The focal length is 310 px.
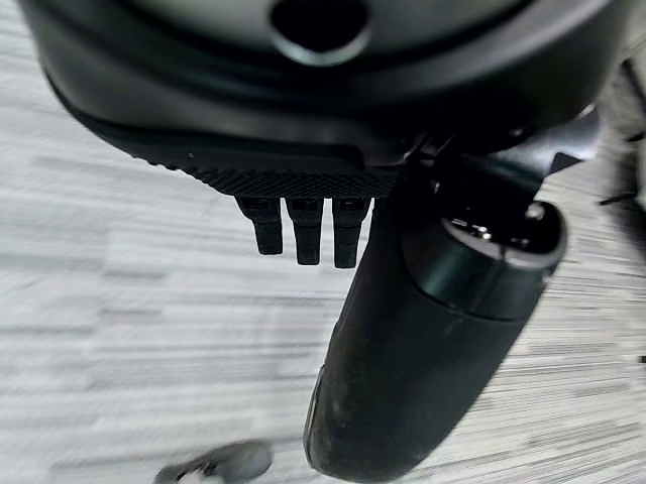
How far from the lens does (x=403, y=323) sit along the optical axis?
2.36 inches

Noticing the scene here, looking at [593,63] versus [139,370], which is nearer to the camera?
[593,63]

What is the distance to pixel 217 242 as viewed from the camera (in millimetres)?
638

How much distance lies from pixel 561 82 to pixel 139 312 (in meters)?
0.676

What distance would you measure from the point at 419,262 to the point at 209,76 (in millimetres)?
45

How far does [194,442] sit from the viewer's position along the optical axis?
1.801ft

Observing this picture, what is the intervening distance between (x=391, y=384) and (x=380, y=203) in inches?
1.71

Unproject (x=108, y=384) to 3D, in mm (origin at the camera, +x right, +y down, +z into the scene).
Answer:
(-398, 226, 528)

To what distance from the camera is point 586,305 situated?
3.601ft

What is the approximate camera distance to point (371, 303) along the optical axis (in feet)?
0.210

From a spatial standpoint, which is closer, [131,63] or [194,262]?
[131,63]

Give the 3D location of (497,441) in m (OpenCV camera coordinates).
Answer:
(0.413, 0.483, 0.789)

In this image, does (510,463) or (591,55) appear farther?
(510,463)

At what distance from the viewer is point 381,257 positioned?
0.061 m

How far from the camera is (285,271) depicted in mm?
669

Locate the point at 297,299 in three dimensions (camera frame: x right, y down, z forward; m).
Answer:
(-0.088, 0.099, 0.664)

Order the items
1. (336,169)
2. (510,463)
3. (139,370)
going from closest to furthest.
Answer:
(336,169)
(139,370)
(510,463)

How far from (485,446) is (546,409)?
0.270m

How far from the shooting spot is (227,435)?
56.9 cm

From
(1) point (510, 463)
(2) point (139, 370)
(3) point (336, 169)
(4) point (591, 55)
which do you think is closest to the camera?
(4) point (591, 55)

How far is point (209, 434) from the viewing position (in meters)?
0.560

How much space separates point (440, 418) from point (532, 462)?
1033 mm

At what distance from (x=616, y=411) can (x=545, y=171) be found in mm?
1415
